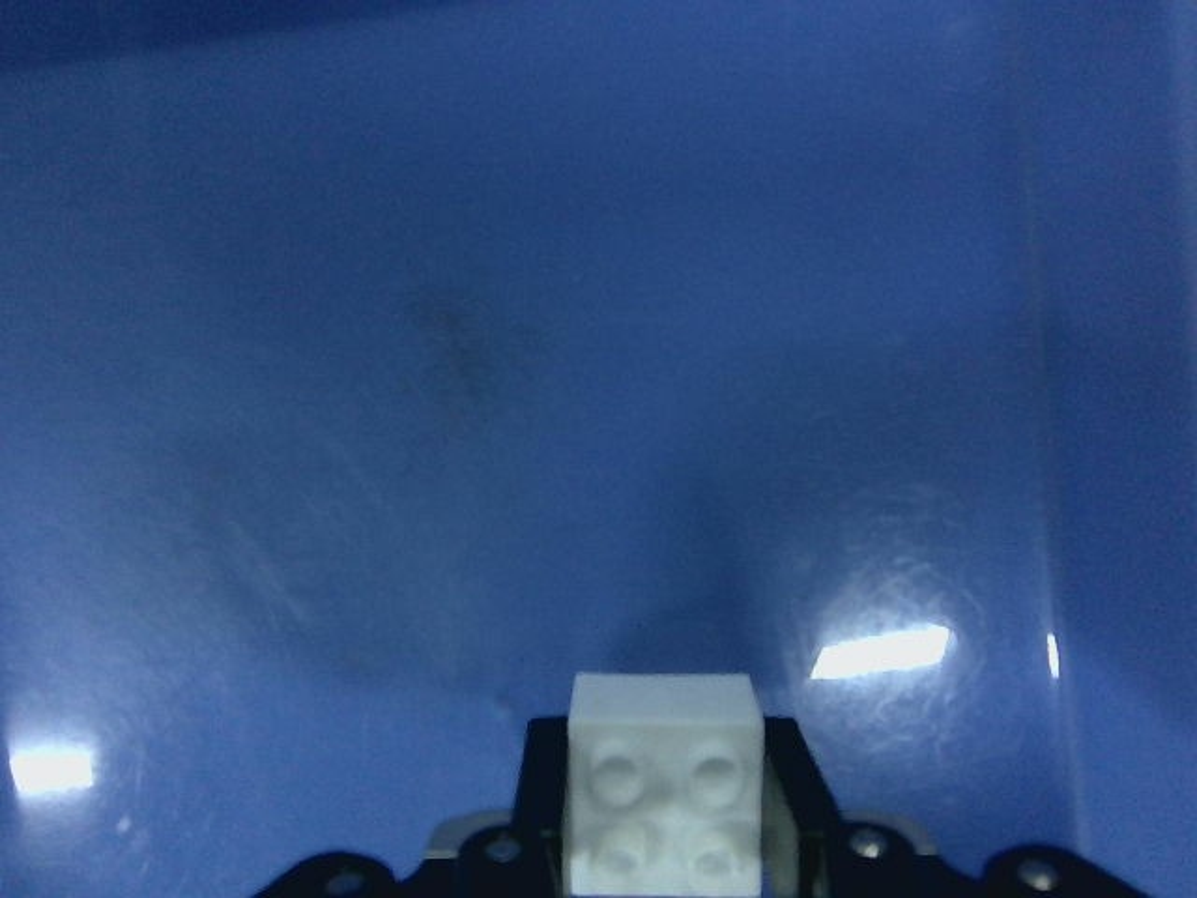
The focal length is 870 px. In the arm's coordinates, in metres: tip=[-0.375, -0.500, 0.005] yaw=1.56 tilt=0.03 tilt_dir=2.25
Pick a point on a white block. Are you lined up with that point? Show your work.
White block: pixel (666, 749)
Where the gripper would land: (670, 763)
Error right in the picture: about -0.002 m
Error up in the picture: about 0.013 m
Picture right, in the arm's axes = (cos(yaw), sin(yaw)) = (cos(1.56), sin(1.56)) = (0.011, 1.000)
Picture up, in the arm's axes = (-sin(yaw), cos(yaw)) = (-1.000, 0.011)
Move = error right * picture right + error up * picture up = -0.002 * (0.011, 1.000) + 0.013 * (-1.000, 0.011) = (-0.013, -0.002) m
New position = tip + move = (-0.375, -0.500) + (-0.013, -0.002) = (-0.388, -0.502) m
Length of the move = sqrt((-0.013)^2 + (-0.002)^2) = 0.013 m
Lined up (within 0.02 m)? 0.013 < 0.02, so yes
